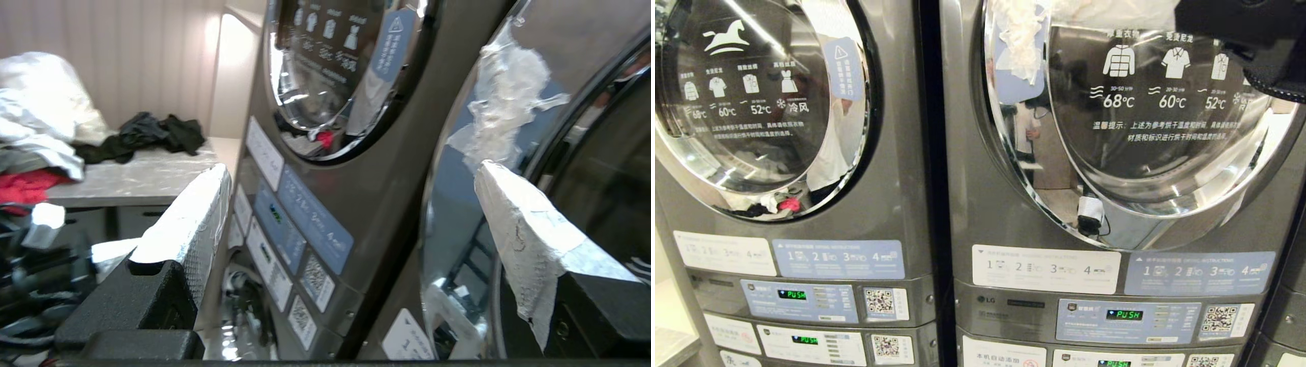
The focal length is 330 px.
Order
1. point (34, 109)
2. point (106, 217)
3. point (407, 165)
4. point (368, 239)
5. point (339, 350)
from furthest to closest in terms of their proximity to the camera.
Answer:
point (106, 217) → point (34, 109) → point (339, 350) → point (368, 239) → point (407, 165)

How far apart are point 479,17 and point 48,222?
0.57 metres

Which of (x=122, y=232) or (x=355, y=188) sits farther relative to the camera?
(x=122, y=232)

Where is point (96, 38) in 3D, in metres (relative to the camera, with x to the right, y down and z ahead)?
(-0.831, -0.523, 1.181)

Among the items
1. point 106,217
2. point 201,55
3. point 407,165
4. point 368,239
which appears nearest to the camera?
point 407,165

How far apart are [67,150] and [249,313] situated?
0.73 metres

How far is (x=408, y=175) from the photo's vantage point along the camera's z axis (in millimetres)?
489

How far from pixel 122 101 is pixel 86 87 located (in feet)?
0.42

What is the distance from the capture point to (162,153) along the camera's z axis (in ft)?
4.28

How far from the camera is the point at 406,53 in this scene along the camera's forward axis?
1.424 feet

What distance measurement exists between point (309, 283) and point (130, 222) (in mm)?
845

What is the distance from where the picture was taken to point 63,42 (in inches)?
45.19

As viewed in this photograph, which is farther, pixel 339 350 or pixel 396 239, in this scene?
pixel 339 350

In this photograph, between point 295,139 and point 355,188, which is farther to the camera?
point 295,139

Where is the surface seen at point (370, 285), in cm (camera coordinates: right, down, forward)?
(7.7, 18.2, 60.0)

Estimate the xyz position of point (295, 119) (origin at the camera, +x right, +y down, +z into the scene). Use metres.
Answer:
(-0.070, -0.136, 0.703)

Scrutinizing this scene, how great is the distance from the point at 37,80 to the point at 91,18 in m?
0.29

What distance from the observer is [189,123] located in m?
1.44

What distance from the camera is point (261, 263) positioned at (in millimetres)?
914

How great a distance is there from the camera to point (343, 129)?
0.56 meters

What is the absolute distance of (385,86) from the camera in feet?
1.53

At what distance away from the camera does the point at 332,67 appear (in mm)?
582

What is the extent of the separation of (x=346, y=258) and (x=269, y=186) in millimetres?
330
